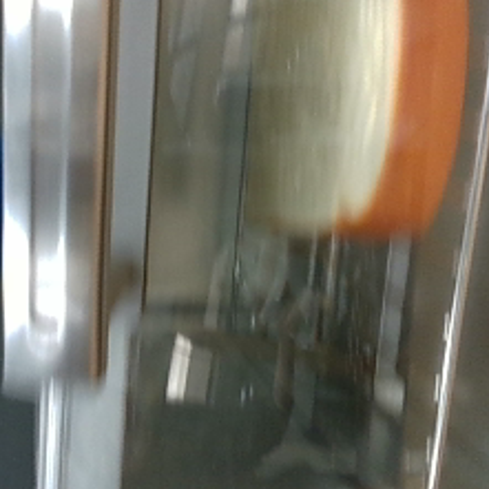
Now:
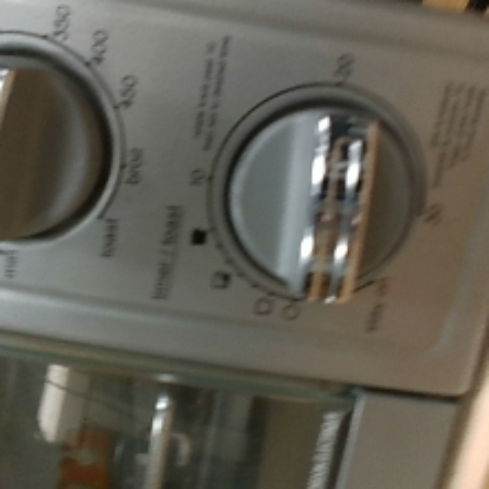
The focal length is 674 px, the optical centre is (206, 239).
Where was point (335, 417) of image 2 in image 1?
out of view
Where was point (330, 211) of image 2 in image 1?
out of view
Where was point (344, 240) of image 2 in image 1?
out of view
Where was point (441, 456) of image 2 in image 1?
out of view
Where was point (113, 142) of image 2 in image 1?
out of view
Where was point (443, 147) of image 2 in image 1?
out of view
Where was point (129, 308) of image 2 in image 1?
out of view
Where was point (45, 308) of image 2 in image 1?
out of view
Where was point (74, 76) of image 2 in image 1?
out of view
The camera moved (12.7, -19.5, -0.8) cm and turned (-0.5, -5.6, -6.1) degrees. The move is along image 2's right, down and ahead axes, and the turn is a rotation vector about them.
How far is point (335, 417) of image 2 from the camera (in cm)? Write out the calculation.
Same point in image 1: out of view, so can't triangulate
Estimated depth ~ 15.3 cm
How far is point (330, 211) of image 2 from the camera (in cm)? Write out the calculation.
Same point in image 1: out of view, so can't triangulate
Estimated depth ~ 11.9 cm
